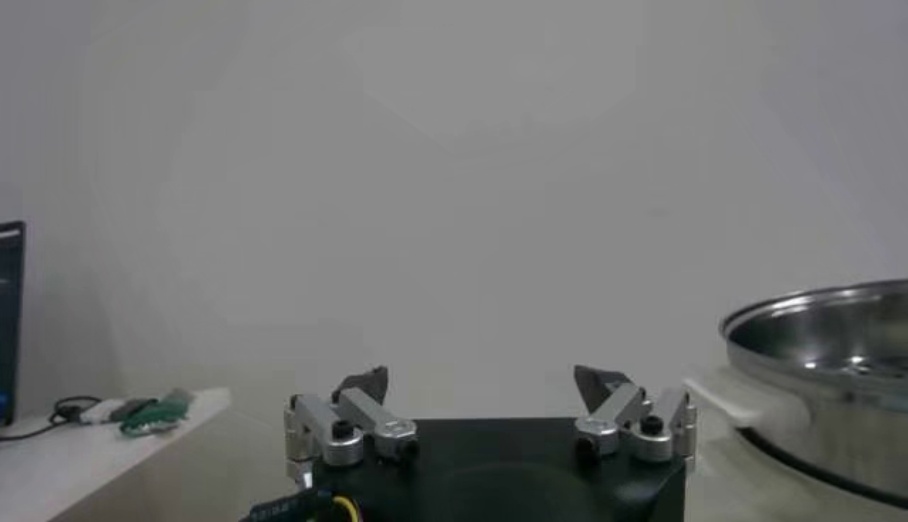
Longest visible extent of the smooth white plastic handle?
[1] 15.8 inches [2] 34.4 inches [3] 7.2 inches [4] 3.3 inches
[4] 3.3 inches
